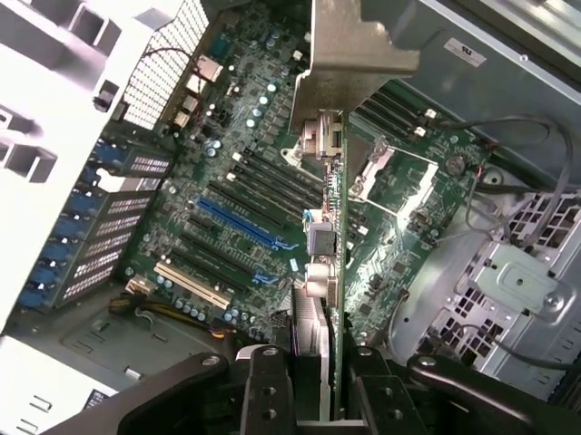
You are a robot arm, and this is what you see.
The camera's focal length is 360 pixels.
Query: The motherboard at (226, 135) further away than the drive cage at (517, 281)? Answer yes or no.
Result: Yes.
Query: Which is the more faraway one, pixel (260, 103) or pixel (85, 210)?
Result: Pixel (260, 103).
Query: What's the spatial distance between the motherboard at (226, 135) and pixel (282, 249)? A rough figure will do.
Result: 133 millimetres.
Query: Find the depth of pixel (190, 309). A rough figure will do.
Result: 382 millimetres.
Query: Compute the depth of pixel (517, 187) in camera coordinates. A rough figure will do.
Result: 395 millimetres.
Query: Roughly how far is pixel (85, 210) from the drive cage at (517, 281) in the actual scene? A rough figure will do.
Result: 360 millimetres.
Query: Tell me the distance from the viewpoint to pixel (39, 298). A rough figure will do.
Result: 267 millimetres.
Query: Checking: how far is pixel (517, 187) from pixel (260, 103)? A rough figure will do.
Result: 298 millimetres.
